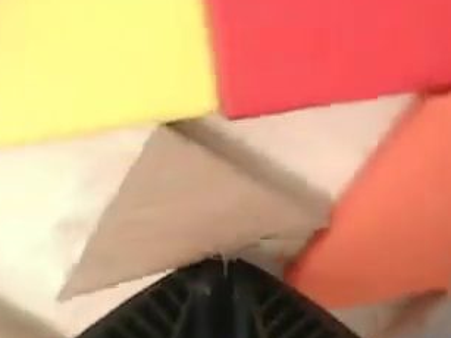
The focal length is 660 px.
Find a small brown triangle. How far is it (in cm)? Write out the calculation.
Position in the image: (187, 205)
Edge pixels: (166, 126), (195, 258)
Span in the image = sqrt((195 - 166)^2 + (258 - 126)^2) = 135 px
Physical span ≈ 2.3 cm
Distance from the camera = focal length * physical span / span in the image = 660 * 2.3 / 135 = 11.2 cm
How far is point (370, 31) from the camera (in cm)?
10.5
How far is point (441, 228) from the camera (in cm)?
11.7
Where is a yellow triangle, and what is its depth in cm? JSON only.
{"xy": [46, 21], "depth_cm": 10.0}
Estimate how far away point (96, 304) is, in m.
0.119
